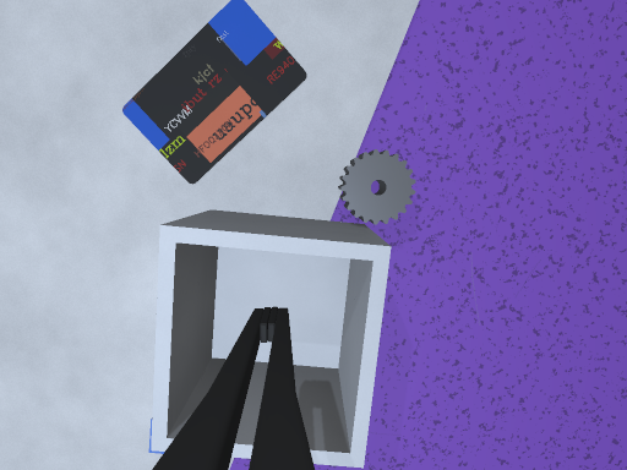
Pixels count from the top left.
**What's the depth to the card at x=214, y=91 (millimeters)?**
Roughly 205 mm

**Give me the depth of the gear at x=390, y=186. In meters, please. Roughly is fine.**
Roughly 0.19 m

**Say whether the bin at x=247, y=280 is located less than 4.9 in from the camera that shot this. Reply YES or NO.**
NO

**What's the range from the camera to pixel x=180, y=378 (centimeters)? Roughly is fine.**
Roughly 17 cm

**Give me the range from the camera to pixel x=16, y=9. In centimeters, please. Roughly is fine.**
Roughly 20 cm

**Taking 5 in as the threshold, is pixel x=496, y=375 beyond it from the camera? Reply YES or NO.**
YES

